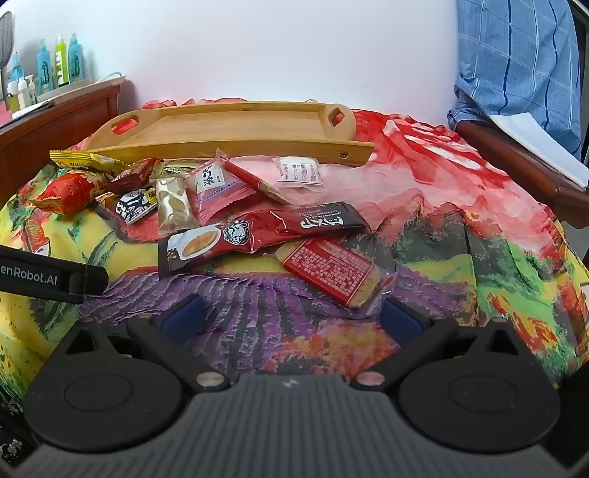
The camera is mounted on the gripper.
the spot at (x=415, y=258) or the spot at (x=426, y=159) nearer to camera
spot at (x=415, y=258)
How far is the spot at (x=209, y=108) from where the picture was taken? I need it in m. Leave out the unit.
0.47
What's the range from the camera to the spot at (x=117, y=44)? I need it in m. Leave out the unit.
0.57
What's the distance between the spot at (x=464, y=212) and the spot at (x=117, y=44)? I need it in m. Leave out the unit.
0.97
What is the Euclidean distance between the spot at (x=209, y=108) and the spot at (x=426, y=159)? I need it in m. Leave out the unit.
0.39
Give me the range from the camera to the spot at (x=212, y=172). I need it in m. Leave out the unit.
0.21
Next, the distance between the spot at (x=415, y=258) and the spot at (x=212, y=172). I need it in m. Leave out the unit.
0.17
